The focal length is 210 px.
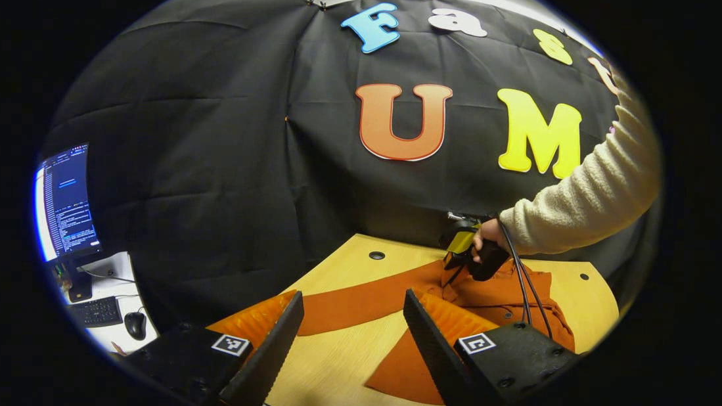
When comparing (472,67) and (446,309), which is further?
(472,67)

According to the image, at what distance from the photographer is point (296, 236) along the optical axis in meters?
0.80

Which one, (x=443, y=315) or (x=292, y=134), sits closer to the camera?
(x=443, y=315)

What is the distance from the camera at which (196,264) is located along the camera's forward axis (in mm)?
540

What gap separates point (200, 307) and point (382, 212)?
84.2 cm

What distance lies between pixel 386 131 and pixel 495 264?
1.777ft

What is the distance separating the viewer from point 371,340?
0.31 m

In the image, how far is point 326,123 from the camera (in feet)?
2.23

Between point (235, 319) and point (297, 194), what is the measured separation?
72.6 cm

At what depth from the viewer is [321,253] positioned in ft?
2.90

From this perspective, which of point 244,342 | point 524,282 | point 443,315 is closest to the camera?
point 244,342

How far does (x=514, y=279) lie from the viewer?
19.12 inches

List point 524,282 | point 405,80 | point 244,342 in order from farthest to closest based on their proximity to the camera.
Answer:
1. point 405,80
2. point 524,282
3. point 244,342

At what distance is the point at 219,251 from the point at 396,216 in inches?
25.91

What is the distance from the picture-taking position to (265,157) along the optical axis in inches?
26.12

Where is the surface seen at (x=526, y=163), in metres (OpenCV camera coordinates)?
(0.511, -0.142, 0.489)

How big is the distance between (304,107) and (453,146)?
52.8 centimetres

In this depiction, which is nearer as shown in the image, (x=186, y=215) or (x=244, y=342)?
(x=244, y=342)

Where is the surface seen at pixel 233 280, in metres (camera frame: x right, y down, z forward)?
(-0.480, 0.328, 0.636)

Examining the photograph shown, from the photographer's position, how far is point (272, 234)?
733 mm

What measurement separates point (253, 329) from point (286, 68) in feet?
2.82

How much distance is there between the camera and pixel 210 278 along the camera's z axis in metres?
0.58

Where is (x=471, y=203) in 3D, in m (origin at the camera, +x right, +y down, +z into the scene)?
(0.353, 0.000, 0.607)
